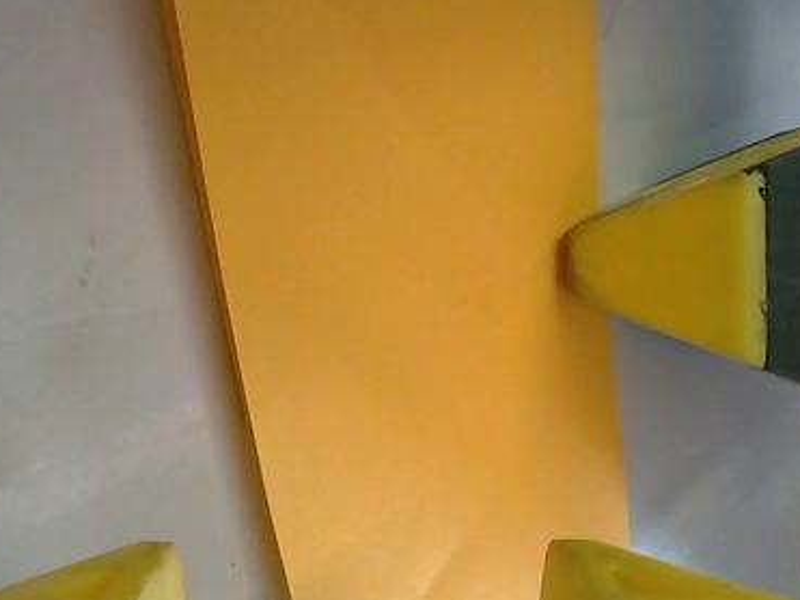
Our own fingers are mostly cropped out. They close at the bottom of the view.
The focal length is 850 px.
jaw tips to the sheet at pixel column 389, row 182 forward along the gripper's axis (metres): 0.065
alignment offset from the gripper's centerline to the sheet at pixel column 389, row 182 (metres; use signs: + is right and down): [0.005, -0.024]
